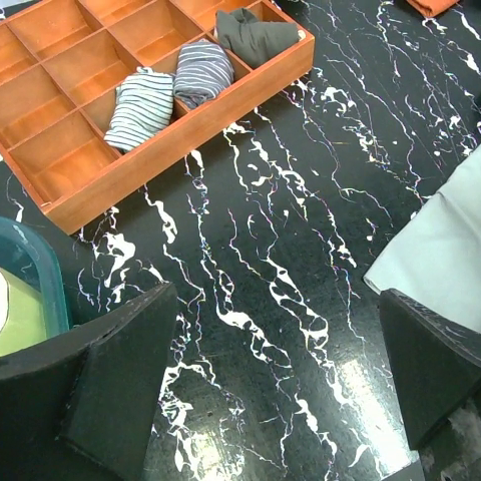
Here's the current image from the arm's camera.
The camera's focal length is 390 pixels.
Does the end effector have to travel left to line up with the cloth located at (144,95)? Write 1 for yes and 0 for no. 1
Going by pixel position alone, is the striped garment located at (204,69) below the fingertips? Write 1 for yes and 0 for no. 0
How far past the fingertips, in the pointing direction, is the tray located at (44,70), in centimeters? 34.2 centimeters
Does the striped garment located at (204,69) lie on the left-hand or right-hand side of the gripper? left
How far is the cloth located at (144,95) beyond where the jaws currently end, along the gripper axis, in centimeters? 28.7 centimeters
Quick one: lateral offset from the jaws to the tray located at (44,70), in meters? left 0.268 meters
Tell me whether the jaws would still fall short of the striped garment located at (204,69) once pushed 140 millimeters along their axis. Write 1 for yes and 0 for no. 1
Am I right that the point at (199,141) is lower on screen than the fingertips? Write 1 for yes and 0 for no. 0
